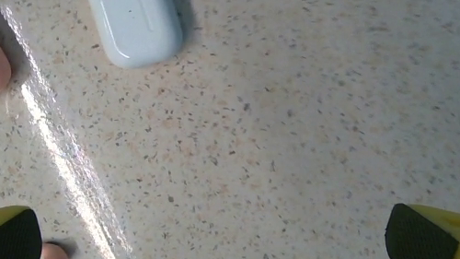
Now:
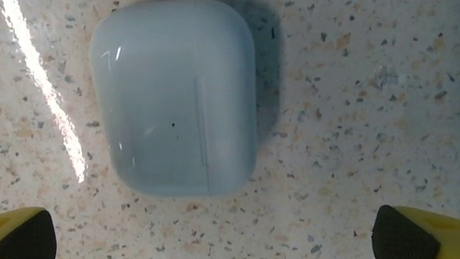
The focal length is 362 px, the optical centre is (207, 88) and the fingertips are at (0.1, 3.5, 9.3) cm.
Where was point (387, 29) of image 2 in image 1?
out of view
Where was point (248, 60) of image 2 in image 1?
out of view
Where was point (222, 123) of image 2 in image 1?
[153, 6]
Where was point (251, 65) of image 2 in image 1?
out of view
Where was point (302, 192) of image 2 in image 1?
[223, 64]
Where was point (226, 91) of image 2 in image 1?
out of view
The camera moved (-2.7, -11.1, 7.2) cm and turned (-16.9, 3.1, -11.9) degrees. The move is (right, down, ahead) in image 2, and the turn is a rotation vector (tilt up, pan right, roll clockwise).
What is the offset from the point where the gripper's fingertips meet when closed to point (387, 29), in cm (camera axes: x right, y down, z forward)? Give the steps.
Same point in image 1: out of view, so can't triangulate
Estimated depth ≈ 10.5 cm
Right of the camera = (x - centre x) × depth / focal length = (387 - 207) × 10.5 / 362 = 5.2 cm
Down from the camera = (y - centre y) × depth / focal length = (29 - 88) × 10.5 / 362 = -1.7 cm
From the fingertips = (right, down, depth) - fingertips = (5.2, -1.7, 10.5) - (0.1, 3.5, 9.3) = (5.1, -5.2, 1.2) cm
Would the fingertips close on that exact spot? no
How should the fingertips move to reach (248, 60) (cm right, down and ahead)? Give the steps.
Same point in image 1: out of view, so can't triangulate
Estimated depth ≈ 9.4 cm
Right of the camera = (x - centre x) × depth / focal length = (248 - 207) × 9.4 / 362 = 1.1 cm
Down from the camera = (y - centre y) × depth / focal length = (60 - 88) × 9.4 / 362 = -0.7 cm
From the fingertips = (right, down, depth) - fingertips = (1.1, -0.7, 9.4) - (0.1, 3.5, 9.3) = (1.0, -4.2, 0.1) cm
Would the fingertips close on that exact spot? no
